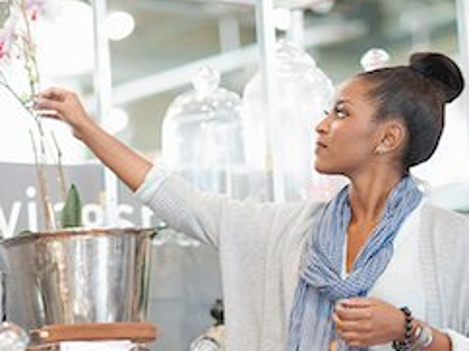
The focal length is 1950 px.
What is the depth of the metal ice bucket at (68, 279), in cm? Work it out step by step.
Opposite edges: (6, 283), (150, 271)
True size ≈ 27.6 cm
Apparent size = √((150 − 6)² + (283 − 271)²) = 144 px
Depth = focal length × true size / apparent size = 1950 × 27.6 / 144 = 373.8 cm
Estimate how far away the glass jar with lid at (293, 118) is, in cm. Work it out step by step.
Opposite edges: (283, 39), (292, 200)
True size ≈ 39.0 cm
Apparent size = √((292 − 283)² + (200 − 39)²) = 161 px
Depth = focal length × true size / apparent size = 1950 × 39.0 / 161 = 472.4 cm
